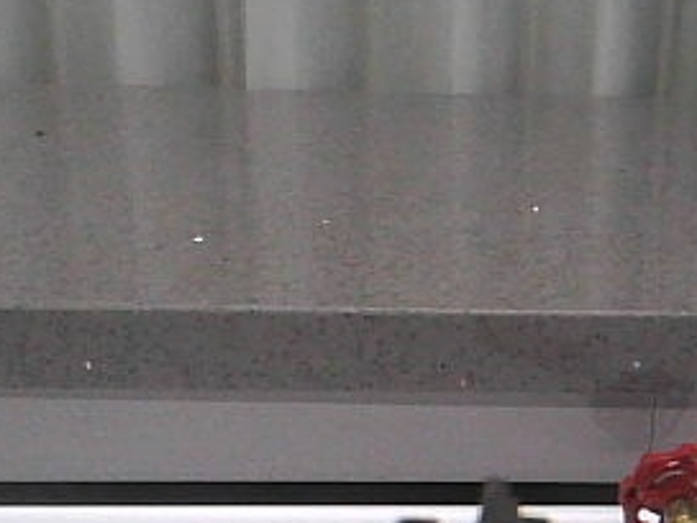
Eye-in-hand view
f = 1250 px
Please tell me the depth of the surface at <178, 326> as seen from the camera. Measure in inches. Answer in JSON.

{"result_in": 22.4}

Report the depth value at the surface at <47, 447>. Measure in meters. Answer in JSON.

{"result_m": 0.593}

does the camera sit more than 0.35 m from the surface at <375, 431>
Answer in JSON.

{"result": true}

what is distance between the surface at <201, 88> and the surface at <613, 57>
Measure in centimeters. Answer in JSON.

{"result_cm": 37.9}

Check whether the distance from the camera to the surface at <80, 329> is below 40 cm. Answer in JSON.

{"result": false}

